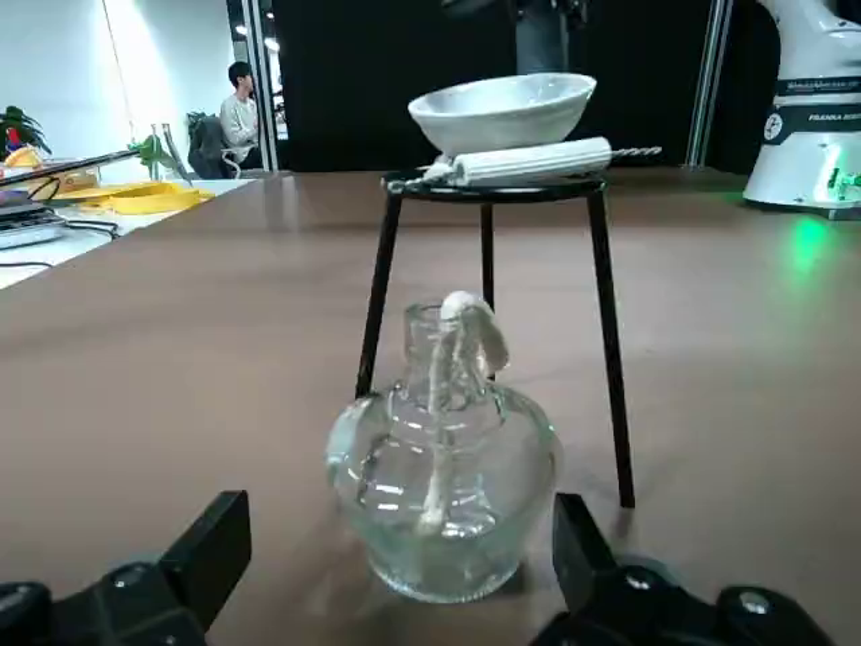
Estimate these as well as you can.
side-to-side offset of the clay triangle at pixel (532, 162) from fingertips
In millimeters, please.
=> 40 millimeters right
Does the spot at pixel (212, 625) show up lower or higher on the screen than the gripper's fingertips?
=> lower
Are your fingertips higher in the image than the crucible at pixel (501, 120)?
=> no
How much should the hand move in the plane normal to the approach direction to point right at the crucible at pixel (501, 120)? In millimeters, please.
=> 30 millimeters right and 116 millimeters up
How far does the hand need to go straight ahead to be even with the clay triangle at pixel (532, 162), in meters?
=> 0.03 meters
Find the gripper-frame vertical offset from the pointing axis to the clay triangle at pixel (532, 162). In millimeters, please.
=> 103 millimeters up
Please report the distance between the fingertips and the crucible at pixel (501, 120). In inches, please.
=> 5 inches
